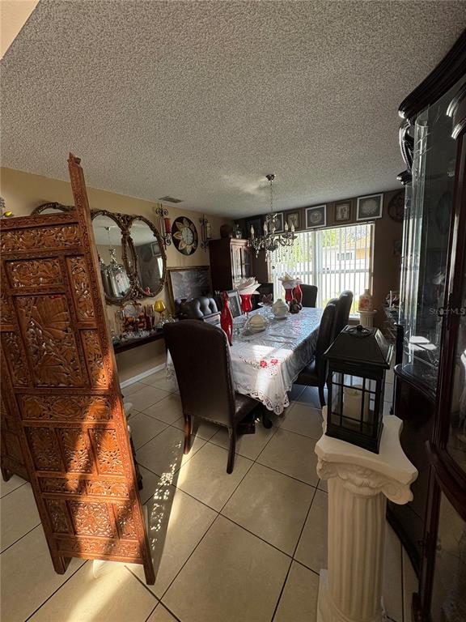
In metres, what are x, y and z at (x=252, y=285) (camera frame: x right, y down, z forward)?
(0.22, -0.29, 2.59)

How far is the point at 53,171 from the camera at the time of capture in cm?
219

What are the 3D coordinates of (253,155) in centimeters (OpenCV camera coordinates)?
(18, -139, 206)

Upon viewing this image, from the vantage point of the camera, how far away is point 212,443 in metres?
1.91

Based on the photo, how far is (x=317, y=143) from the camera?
194 centimetres

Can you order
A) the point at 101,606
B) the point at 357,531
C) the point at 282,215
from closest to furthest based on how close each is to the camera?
the point at 357,531
the point at 101,606
the point at 282,215

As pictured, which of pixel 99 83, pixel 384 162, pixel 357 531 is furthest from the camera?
pixel 384 162

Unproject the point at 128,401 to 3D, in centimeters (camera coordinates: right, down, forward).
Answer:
(-119, 102, 262)

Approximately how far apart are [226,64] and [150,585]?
2475 millimetres

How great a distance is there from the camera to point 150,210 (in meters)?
3.30

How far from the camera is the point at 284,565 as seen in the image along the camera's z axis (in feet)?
3.59

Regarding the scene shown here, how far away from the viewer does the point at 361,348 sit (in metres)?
0.81

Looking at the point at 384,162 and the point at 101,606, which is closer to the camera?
the point at 101,606

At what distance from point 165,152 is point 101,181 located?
101 cm

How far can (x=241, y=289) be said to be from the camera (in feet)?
8.59

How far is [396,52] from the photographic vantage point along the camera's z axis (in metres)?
1.10

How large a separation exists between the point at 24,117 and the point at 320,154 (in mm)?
2210

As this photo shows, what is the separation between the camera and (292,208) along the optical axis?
4.30m

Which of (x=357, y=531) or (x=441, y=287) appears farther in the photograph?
(x=441, y=287)

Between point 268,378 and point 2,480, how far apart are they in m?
2.11

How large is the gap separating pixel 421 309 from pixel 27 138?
2.77 m

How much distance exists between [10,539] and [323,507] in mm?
1784

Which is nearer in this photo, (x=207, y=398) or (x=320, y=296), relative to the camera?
(x=207, y=398)
